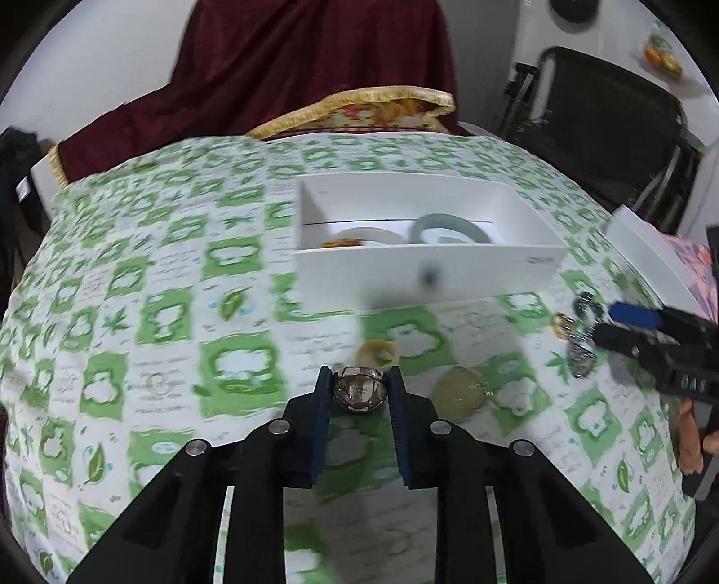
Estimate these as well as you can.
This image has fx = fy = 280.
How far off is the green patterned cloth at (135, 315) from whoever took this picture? About 5.5 inches.
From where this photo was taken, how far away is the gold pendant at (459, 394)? About 5.1 inches.
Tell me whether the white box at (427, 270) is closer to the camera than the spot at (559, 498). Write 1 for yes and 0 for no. 0
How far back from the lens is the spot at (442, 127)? About 17.6 inches.
